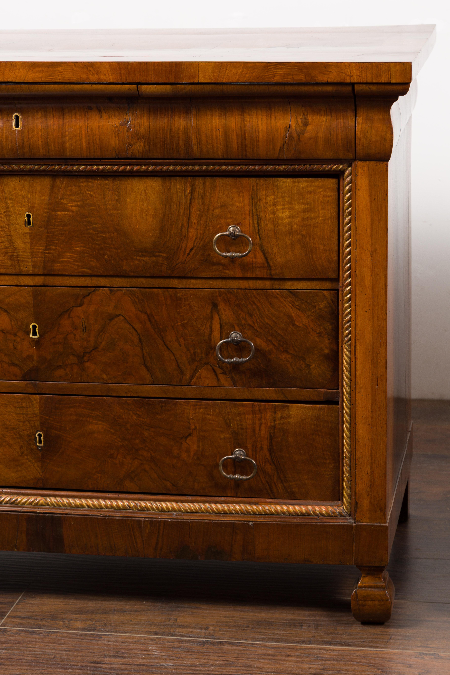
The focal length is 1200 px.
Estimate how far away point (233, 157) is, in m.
2.064
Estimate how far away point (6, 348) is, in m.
2.181
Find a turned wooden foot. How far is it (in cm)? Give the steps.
Position in the image: (373, 596)
Edge pixels: (370, 623), (376, 567)
Apparent size = √((376 - 370)² + (623 - 567)²) = 56 px
Actual size ≈ 10.0 cm
Depth = focal length × actual size / apparent size = 1200 × 10.0 / 56 = 214.3 cm
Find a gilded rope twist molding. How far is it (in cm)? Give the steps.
Position in the image: (347, 332)
Edge pixels: (347, 513), (350, 167)
Apparent size = √((350 - 347)² + (513 - 167)²) = 346 px
Actual size ≈ 59.8 cm
Depth = focal length × actual size / apparent size = 1200 × 59.8 / 346 = 207.4 cm
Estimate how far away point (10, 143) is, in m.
2.111
